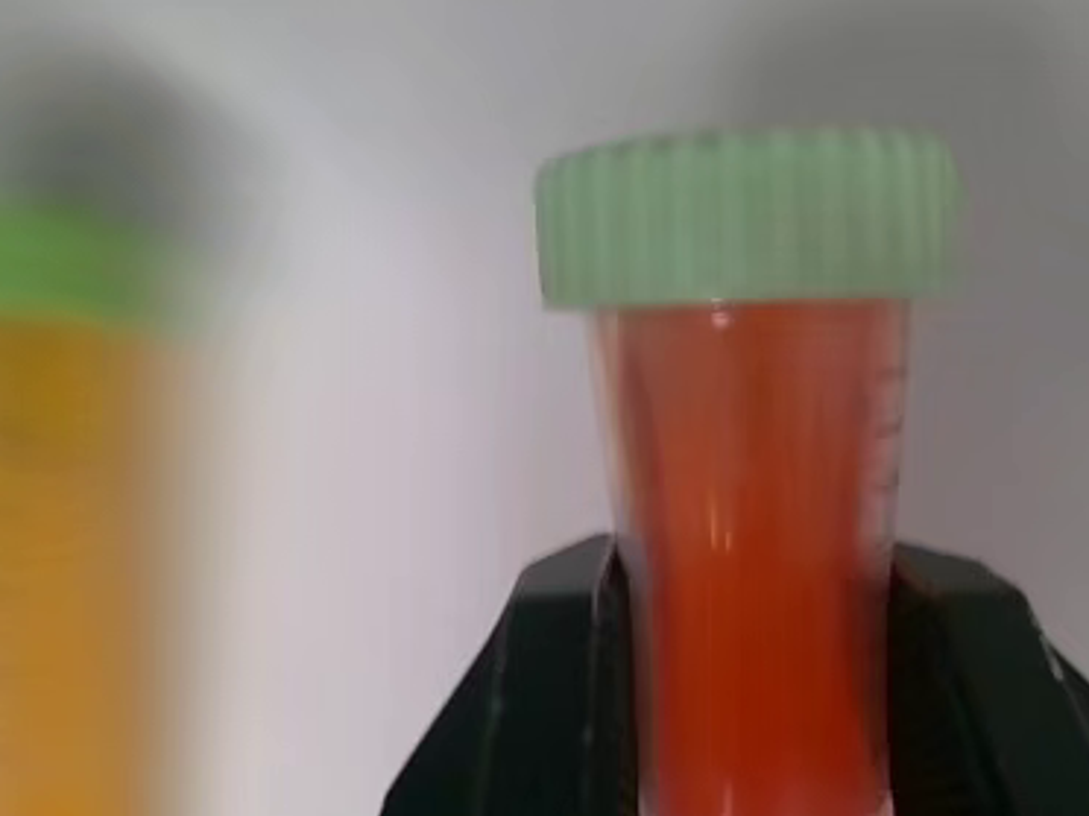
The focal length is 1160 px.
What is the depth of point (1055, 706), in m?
0.072
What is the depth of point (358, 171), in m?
0.138
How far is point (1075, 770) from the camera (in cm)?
6.8
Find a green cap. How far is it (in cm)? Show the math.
Location: (803, 212)
Opposite edges: (537, 224), (961, 209)
Size in the image = sqrt((961 - 537)^2 + (224 - 209)^2) = 424 px
Physical size: about 3.1 cm
Depth = focal length * physical size / size in the image = 1160 * 3.1 / 424 = 8.5 cm
